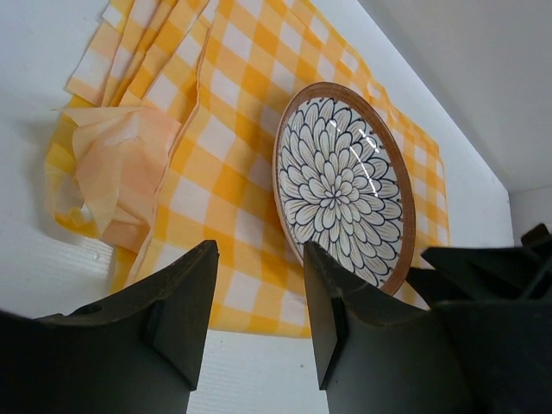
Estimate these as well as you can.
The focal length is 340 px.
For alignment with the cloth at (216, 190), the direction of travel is left.
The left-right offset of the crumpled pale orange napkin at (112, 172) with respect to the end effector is 8.2 centimeters left.
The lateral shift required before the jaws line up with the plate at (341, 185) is 6.9 centimeters right.
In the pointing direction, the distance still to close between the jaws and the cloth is 8.1 centimeters.
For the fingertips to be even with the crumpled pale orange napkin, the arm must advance 4.6 centimeters.
